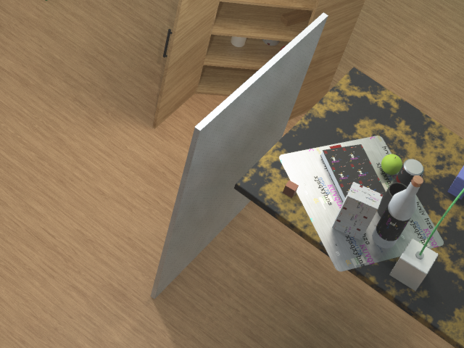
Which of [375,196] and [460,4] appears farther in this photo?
[460,4]

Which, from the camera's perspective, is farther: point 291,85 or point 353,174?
point 291,85

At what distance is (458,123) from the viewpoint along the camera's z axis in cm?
457.6

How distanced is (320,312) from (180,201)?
928mm

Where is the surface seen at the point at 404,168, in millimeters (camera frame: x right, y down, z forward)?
(537, -17, 2944)

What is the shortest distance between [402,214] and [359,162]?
34.4 centimetres

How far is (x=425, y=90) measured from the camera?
15.327 feet

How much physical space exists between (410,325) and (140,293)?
1.096m

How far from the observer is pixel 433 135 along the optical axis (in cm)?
322.3

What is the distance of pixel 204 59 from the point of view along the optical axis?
13.808 feet

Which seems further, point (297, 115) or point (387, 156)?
point (297, 115)

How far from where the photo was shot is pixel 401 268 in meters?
2.784

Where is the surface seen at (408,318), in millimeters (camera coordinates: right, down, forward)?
(715, 585, 3838)

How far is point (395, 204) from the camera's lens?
108.28 inches

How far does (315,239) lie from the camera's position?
2.858 m

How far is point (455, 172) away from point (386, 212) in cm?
45.5

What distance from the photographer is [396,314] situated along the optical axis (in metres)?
3.840

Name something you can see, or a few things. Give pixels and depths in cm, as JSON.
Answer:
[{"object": "block", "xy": [290, 188], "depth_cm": 291.0}, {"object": "box", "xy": [357, 211], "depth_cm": 280.0}]
